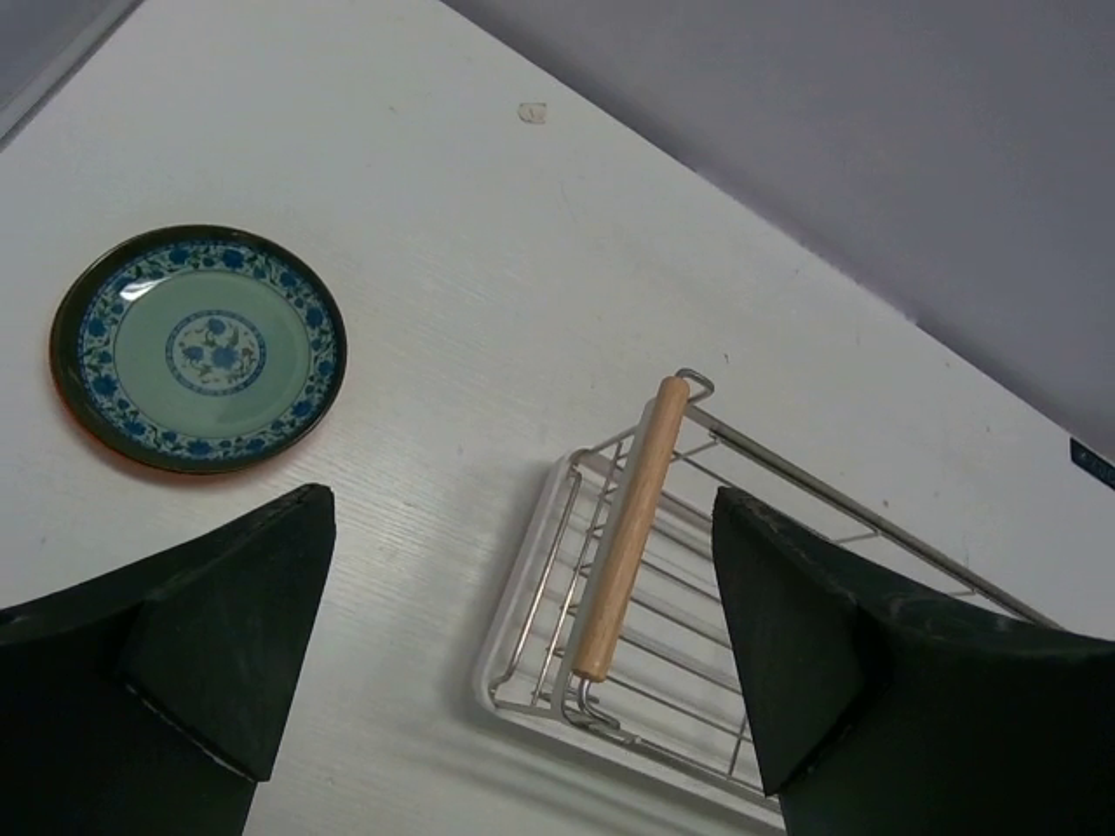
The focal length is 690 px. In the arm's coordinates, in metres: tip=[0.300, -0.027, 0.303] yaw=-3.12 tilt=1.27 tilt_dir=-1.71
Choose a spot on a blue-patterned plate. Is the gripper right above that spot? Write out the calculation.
Blue-patterned plate: pixel (199, 338)
Spot straight below the gripper: (311, 608)
Error right in the picture: about -0.085 m
Error up in the picture: about 0.149 m
Picture right, in the arm's axes = (cos(yaw), sin(yaw)) = (cos(-3.12), sin(-3.12)) = (-1.000, -0.022)
Picture up, in the arm's axes = (-sin(yaw), cos(yaw)) = (0.022, -1.000)
Move = error right * picture right + error up * picture up = -0.085 * (-1.000, -0.022) + 0.149 * (0.022, -1.000) = (0.088, -0.147) m
Target = tip + move = (0.300, -0.027) + (0.088, -0.147) = (0.388, -0.174) m
Distance to move = sqrt(0.088^2 + (-0.147)^2) = 0.171 m
Lined up (within 0.02 m)? 0.171 >= 0.02, so no
